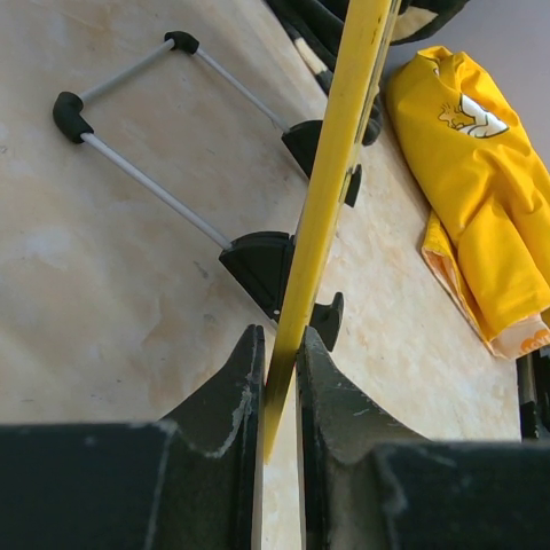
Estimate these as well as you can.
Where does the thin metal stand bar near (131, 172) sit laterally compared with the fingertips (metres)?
0.071 left
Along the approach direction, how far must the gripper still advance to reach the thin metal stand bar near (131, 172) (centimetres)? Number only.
10.7
